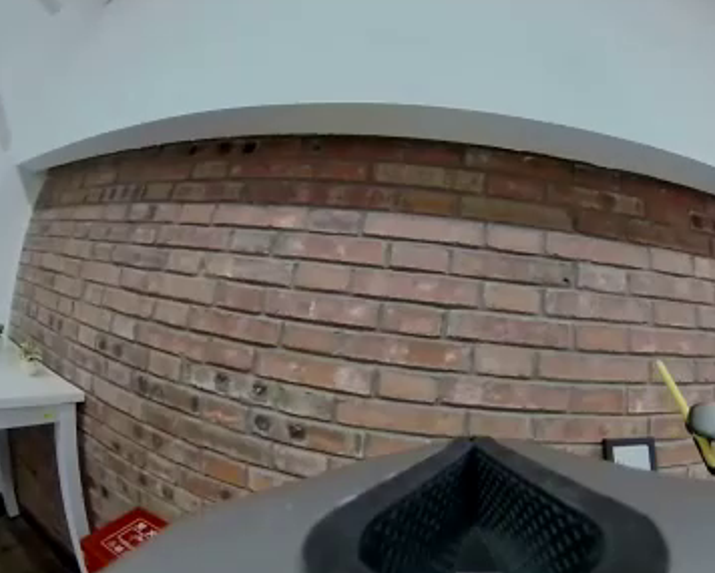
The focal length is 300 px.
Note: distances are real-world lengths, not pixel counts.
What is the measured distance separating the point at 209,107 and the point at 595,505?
0.80m

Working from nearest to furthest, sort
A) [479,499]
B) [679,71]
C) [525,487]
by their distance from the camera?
[525,487], [479,499], [679,71]

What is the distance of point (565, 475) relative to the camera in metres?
0.07

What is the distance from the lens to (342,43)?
546 millimetres

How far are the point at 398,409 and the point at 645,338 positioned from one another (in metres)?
0.50

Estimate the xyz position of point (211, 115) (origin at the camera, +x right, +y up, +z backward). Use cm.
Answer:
(-33.3, 35.4, -62.1)

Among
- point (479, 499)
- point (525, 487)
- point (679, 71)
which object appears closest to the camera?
point (525, 487)

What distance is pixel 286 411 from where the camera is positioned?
22.94 inches

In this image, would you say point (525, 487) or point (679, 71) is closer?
point (525, 487)

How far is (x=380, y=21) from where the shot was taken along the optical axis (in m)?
0.54

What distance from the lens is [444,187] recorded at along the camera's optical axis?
1.874ft

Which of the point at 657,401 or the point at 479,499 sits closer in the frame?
the point at 479,499

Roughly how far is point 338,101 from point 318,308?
0.38m

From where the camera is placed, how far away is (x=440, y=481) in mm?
85

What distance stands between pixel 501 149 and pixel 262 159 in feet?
1.79

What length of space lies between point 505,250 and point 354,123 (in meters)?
0.38

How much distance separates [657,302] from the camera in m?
0.40

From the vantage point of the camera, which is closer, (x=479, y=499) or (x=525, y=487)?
(x=525, y=487)

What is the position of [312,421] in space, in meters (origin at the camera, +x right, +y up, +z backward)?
(-0.093, -0.248, -0.564)

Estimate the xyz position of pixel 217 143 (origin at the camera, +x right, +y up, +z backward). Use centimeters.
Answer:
(-38.0, 35.8, -77.1)

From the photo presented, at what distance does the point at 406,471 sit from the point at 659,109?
0.71 m

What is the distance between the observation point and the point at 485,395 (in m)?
0.48

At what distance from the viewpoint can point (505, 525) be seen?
7.4 centimetres
